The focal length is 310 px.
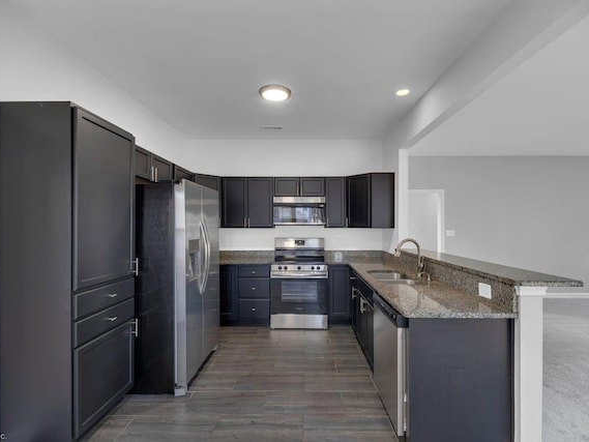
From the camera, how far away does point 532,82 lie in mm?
2767

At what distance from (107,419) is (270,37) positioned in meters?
2.99

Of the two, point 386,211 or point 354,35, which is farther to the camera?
point 386,211

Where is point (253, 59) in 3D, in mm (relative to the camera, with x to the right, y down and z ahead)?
(-322, -1269, 2402)

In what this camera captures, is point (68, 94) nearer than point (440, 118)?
Yes

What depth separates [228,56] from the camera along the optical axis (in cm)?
236

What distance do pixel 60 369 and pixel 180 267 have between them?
103 cm

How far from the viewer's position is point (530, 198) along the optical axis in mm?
5666

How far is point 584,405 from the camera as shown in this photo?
2.34 m

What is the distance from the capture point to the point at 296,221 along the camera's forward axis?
4594 millimetres

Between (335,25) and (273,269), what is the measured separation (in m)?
3.02

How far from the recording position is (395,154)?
4048 mm

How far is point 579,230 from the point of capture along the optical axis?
5631 mm

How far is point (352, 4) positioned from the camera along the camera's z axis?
1787 millimetres

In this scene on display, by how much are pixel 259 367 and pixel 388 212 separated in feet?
8.25

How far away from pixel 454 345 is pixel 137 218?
2.53 meters

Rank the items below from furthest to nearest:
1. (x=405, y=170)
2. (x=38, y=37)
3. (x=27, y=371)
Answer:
(x=405, y=170) → (x=38, y=37) → (x=27, y=371)

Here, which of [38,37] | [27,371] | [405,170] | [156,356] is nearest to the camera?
[27,371]

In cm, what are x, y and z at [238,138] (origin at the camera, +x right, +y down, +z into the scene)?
(-85, -127, 469)

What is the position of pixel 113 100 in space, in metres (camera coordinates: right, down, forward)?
(-1.68, -1.12, 2.86)

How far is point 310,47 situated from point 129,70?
1.56 m

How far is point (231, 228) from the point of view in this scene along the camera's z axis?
4692 millimetres

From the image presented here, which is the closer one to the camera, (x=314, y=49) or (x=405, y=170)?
(x=314, y=49)
